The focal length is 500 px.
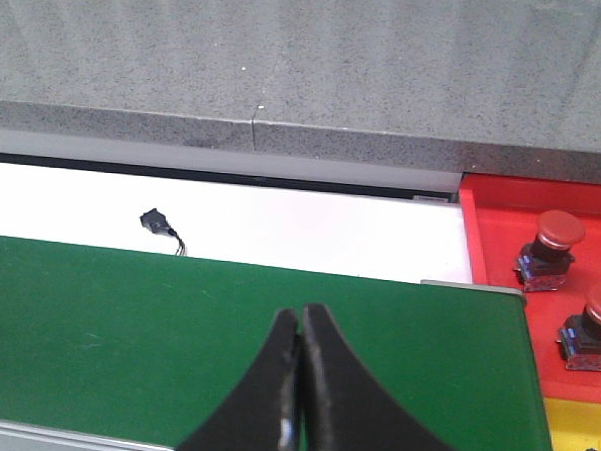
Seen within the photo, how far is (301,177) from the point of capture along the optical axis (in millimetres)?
573

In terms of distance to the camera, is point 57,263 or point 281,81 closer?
point 57,263

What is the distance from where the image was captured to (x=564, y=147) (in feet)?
1.567

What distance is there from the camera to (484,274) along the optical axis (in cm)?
45.1

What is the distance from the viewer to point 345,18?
0.690 metres

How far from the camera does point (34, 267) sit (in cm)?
40.3

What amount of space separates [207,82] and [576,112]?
1.303 feet

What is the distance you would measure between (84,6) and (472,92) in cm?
55.5

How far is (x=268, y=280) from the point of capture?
39.3cm

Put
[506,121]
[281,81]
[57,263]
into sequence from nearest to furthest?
1. [57,263]
2. [506,121]
3. [281,81]

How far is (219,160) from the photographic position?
56.6 cm

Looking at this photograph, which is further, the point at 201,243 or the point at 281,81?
the point at 281,81

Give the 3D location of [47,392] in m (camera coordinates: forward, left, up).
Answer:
(0.330, 0.165, -0.109)

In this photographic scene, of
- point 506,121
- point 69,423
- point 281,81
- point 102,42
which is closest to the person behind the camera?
point 69,423

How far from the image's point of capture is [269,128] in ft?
1.664

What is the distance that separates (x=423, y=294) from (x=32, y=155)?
1.614 ft

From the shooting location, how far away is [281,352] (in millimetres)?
90

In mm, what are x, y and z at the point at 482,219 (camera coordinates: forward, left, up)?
(538, -195, 6)

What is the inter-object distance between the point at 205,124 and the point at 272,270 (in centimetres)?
19.7

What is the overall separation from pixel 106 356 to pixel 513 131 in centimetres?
41.8

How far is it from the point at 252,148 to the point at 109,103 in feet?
0.521

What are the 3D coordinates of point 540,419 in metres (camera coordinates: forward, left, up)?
(0.323, -0.152, -0.122)

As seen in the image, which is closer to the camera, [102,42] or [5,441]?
[5,441]
